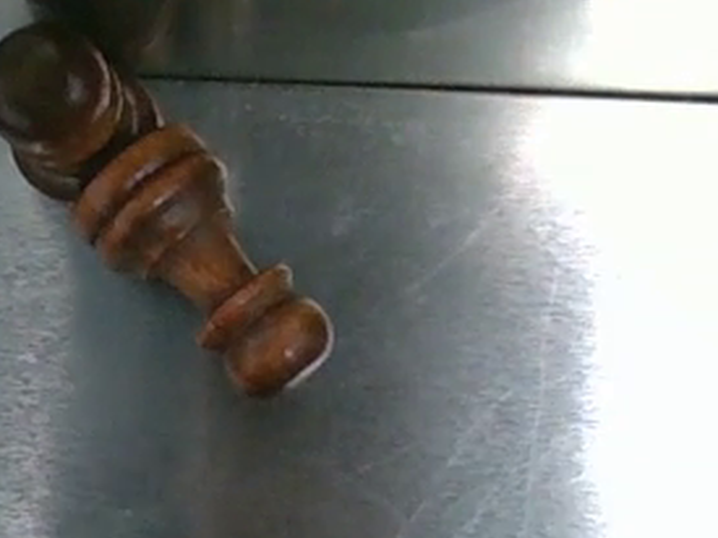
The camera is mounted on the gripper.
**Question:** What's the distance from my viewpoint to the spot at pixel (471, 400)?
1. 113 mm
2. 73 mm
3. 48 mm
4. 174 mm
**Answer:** 1

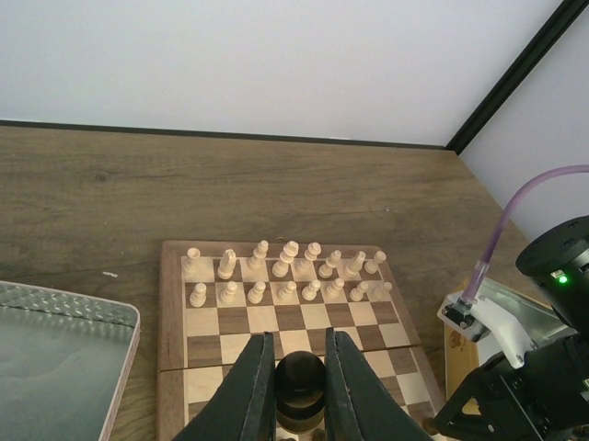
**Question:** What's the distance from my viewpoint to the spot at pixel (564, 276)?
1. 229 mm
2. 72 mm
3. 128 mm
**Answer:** 1

